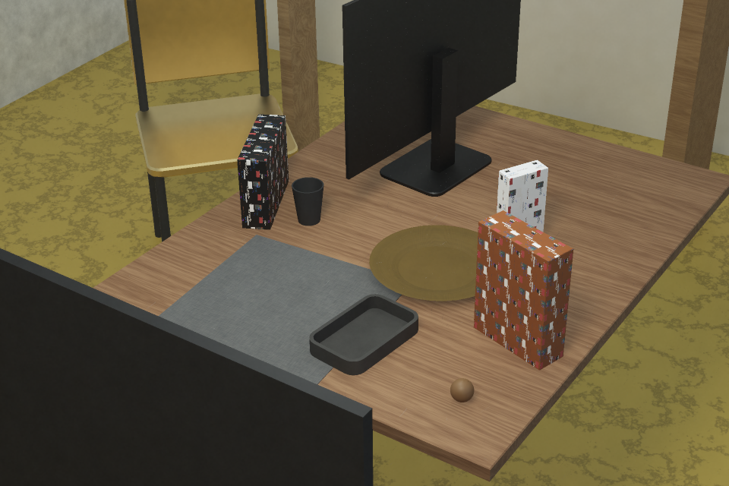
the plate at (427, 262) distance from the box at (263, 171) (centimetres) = 37
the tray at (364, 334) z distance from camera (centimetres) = 216
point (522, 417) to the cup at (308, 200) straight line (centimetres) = 70
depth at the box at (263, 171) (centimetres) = 240
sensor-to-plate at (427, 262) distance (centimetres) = 236
